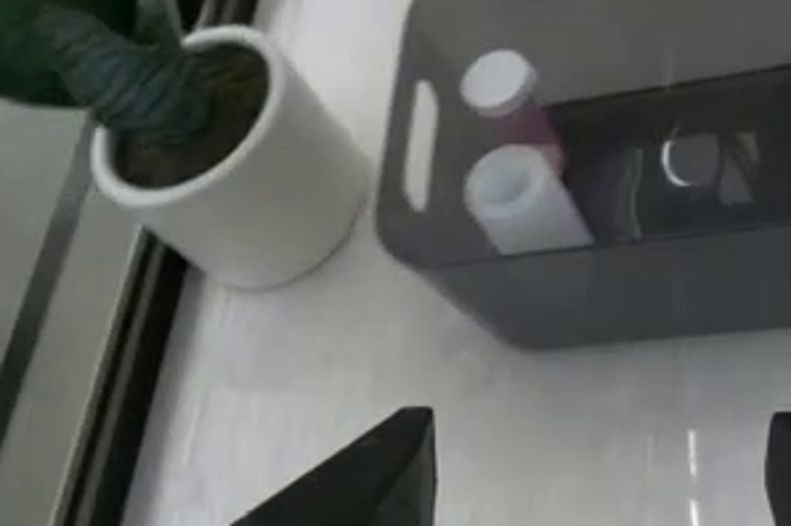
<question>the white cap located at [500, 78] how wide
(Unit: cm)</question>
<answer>Around 2.8 centimeters across.</answer>
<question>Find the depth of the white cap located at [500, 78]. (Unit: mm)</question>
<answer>The depth is 321 millimeters.</answer>
